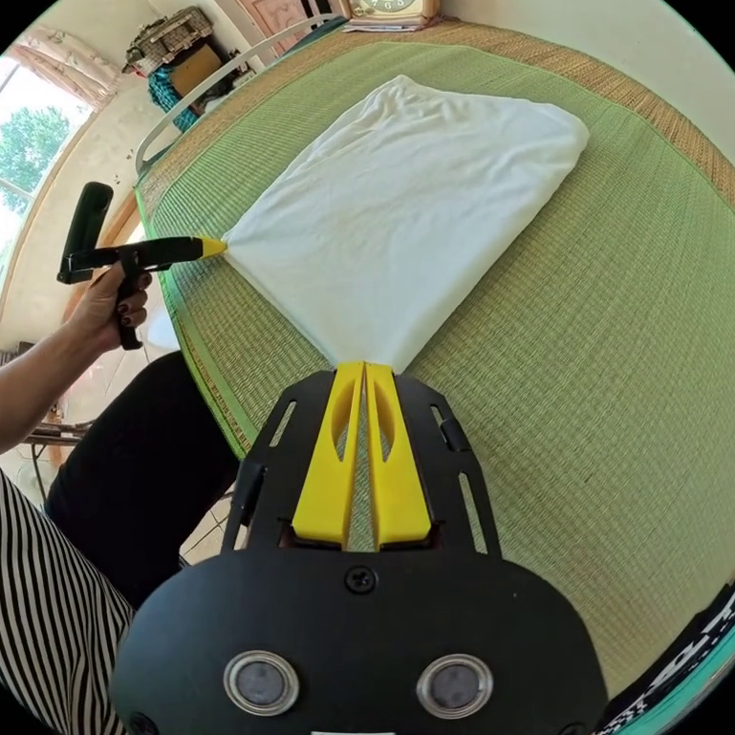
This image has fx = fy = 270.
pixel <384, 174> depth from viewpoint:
25 centimeters.
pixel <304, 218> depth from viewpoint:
26 centimeters.
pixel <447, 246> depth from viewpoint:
21 centimeters.
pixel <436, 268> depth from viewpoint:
21 centimeters.
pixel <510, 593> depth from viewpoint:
4 centimeters.
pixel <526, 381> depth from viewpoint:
19 centimeters.
